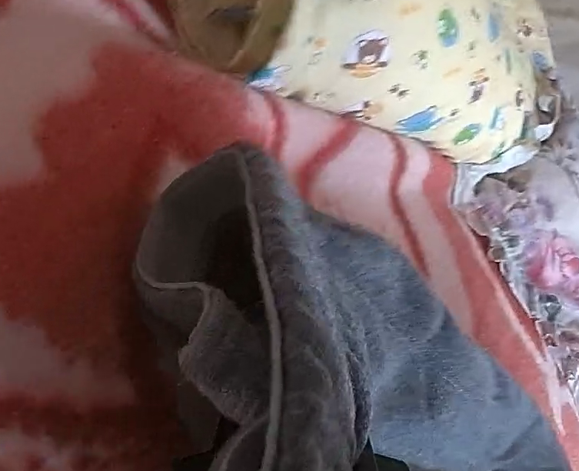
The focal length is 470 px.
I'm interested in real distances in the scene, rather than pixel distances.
the spot at (570, 43)–the spot at (105, 287) distance:
672mm
range the spot at (282, 10) to the spot at (150, 51):
67mm
the spot at (39, 202) depth (from camera):
144mm
the spot at (517, 121) range from camera:
422mm
Euclidean the spot at (114, 61)–the spot at (39, 202):
74mm
